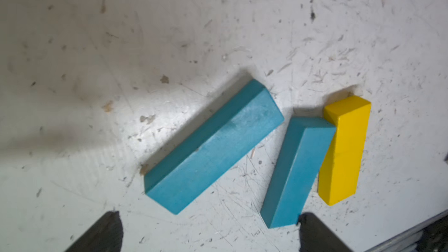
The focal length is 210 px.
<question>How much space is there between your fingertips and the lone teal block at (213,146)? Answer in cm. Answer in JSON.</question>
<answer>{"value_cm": 4}</answer>
